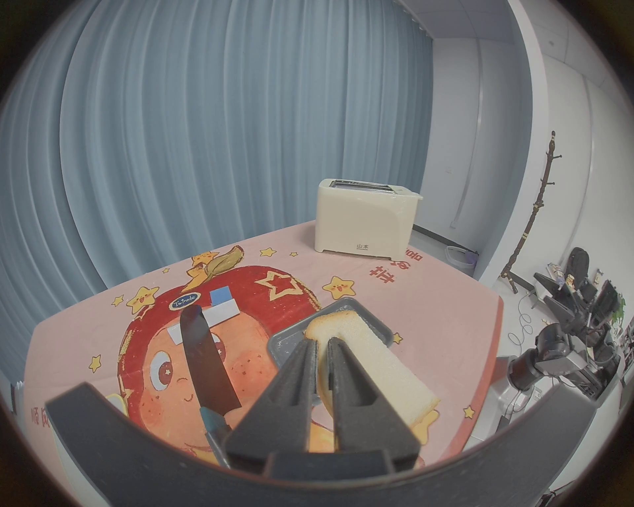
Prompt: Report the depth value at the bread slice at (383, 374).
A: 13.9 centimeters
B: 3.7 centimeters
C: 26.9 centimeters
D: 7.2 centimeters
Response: D: 7.2 centimeters

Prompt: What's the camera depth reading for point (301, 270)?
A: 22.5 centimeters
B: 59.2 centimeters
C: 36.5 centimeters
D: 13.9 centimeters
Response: C: 36.5 centimeters

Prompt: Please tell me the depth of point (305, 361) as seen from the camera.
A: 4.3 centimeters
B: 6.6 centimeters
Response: B: 6.6 centimeters

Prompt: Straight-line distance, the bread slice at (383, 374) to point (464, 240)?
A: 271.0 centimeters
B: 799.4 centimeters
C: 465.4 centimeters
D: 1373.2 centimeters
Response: A: 271.0 centimeters

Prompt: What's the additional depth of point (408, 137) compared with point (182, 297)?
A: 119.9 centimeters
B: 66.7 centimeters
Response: A: 119.9 centimeters

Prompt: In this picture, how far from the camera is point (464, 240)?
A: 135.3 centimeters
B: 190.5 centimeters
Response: B: 190.5 centimeters

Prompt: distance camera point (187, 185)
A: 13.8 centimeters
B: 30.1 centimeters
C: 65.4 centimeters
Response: C: 65.4 centimeters

